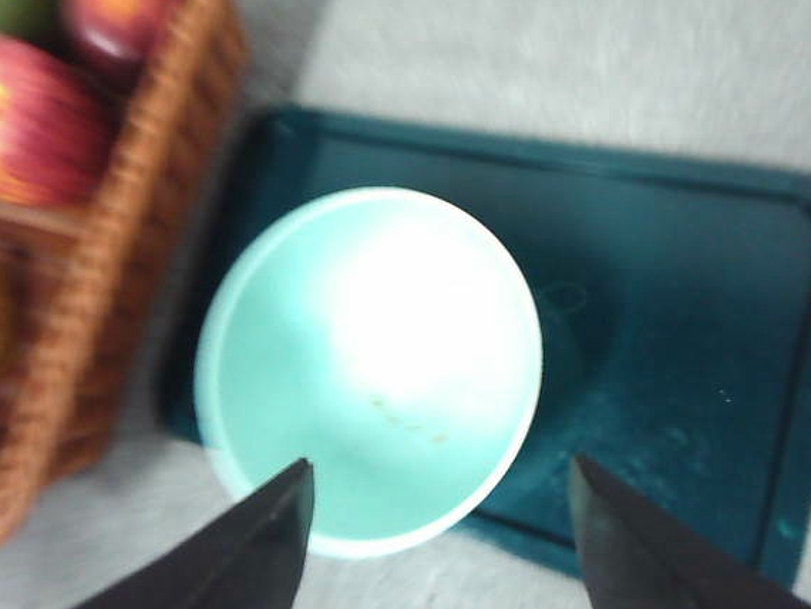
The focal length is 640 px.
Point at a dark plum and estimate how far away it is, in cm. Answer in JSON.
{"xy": [114, 14], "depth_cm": 26.4}
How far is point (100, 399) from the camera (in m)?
0.28
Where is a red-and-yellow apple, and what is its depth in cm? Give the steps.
Location: (30, 127)
Endpoints: (43, 51), (43, 207)
Apparent size = 207 - 51 = 156 px
Real size ≈ 6.6 cm
Depth = focal length · real size / apparent size = 640 · 6.6 / 156 = 27.1 cm
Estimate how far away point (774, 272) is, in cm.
23.1
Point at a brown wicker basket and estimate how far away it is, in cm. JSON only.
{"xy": [114, 269], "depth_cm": 25.3}
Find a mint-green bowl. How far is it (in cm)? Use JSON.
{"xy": [372, 367], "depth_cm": 26.6}
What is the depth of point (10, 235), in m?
0.33
